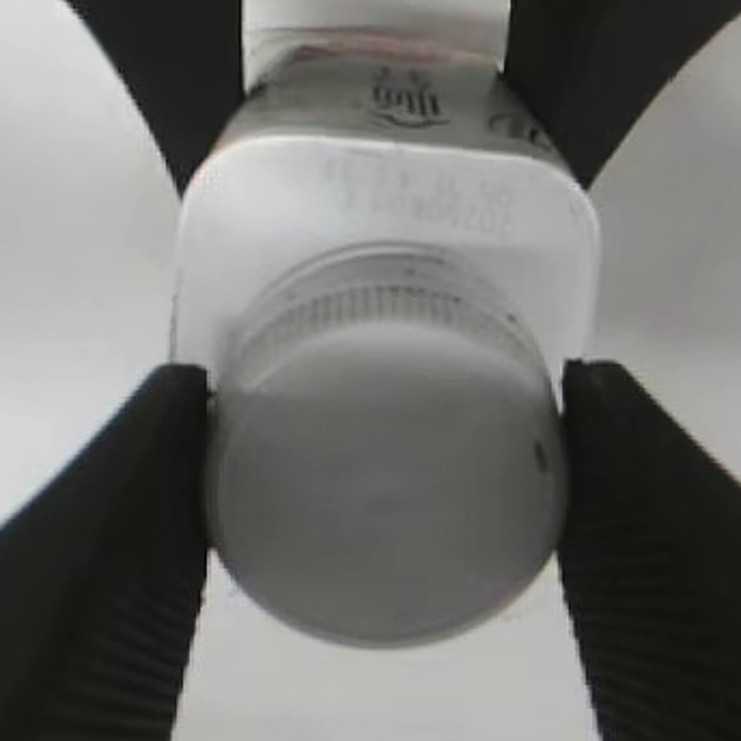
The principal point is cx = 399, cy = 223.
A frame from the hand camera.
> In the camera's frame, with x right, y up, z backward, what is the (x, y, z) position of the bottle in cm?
(-0.1, -0.4, -12.3)
